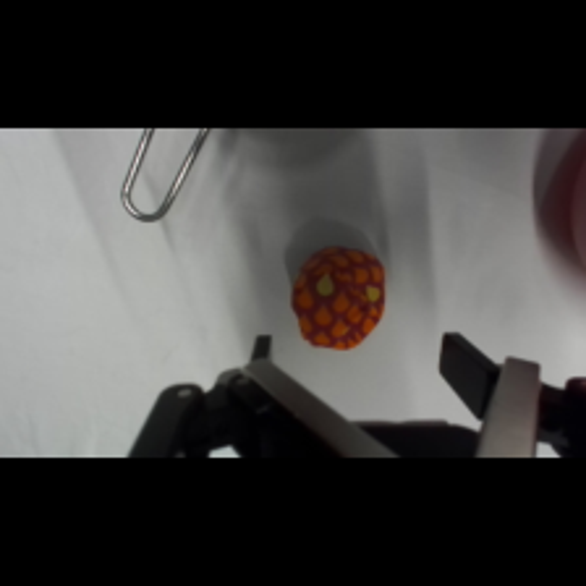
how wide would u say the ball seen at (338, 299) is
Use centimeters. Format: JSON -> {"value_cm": 6.2}
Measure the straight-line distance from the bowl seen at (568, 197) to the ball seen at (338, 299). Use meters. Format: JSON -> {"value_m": 0.180}
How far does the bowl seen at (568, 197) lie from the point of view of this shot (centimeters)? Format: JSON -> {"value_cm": 21.9}
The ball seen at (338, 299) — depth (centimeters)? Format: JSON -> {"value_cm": 19.2}
